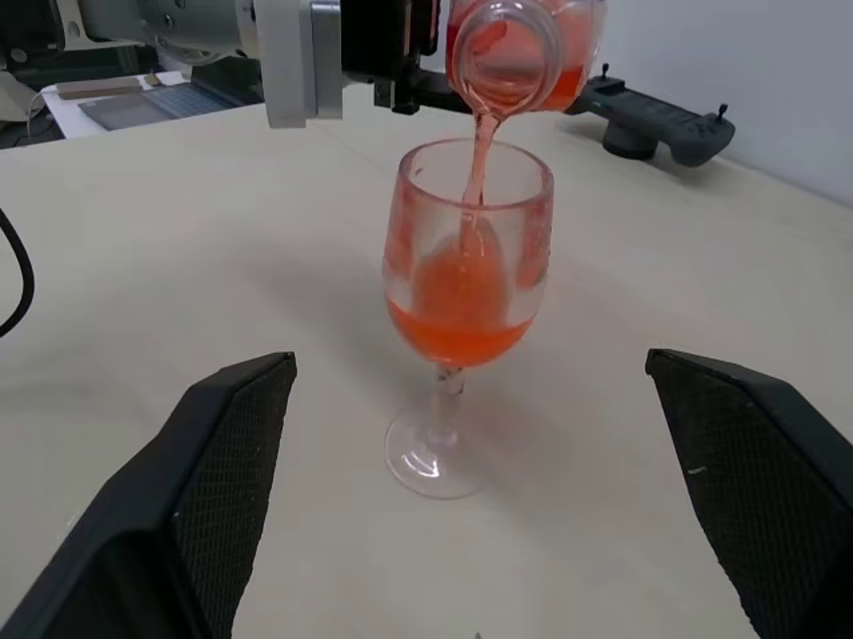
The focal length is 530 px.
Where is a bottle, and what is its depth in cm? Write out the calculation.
Pixel: (501, 76)
Endpoints: (445, 59), (592, 59)
Apparent size = 592 - 445 = 147 px
Physical size ≈ 5.8 cm
Distance from the camera = focal length · physical size / apparent size = 530 · 5.8 / 147 = 20.9 cm
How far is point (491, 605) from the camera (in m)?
0.239
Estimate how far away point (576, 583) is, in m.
0.248
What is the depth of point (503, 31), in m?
0.181
